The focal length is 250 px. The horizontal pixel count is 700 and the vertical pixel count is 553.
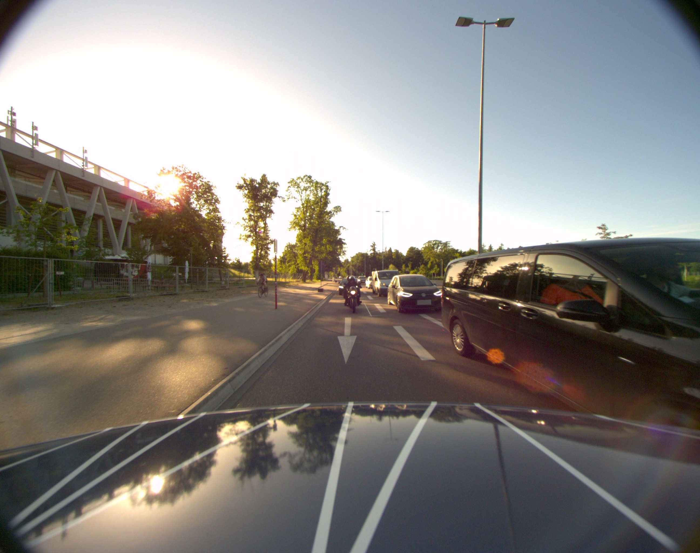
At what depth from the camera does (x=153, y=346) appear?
5.42 m

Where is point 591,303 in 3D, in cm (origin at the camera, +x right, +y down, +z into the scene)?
(253, 25, 259)

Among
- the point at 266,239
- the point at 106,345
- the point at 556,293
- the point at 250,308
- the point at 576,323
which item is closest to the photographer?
the point at 576,323

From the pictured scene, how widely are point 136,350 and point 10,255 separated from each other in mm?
15525

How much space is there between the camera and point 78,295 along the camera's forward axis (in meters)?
15.2

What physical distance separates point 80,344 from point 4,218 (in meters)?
78.2

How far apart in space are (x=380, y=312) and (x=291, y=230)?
51.2 metres

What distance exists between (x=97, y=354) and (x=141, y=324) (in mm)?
3236

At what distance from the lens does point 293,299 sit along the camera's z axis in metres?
16.0

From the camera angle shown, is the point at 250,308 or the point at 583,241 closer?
the point at 250,308

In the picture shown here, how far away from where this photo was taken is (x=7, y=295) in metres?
12.7

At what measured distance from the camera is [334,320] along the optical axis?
949 centimetres

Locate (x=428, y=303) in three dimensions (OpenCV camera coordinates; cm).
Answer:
(293, 93, 931)

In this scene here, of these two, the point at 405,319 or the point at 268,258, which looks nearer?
the point at 405,319

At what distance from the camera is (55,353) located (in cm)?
495

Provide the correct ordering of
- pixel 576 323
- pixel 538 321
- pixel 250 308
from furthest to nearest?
pixel 250 308 → pixel 538 321 → pixel 576 323

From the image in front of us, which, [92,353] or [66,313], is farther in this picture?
[66,313]

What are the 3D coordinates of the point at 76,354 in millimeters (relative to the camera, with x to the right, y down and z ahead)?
(-5435, 1490, 4866)

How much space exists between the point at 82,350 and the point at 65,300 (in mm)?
12208

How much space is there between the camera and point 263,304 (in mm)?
13295

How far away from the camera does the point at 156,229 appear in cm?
3343

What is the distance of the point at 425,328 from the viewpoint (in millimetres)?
7399

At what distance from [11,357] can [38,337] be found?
1.85 metres
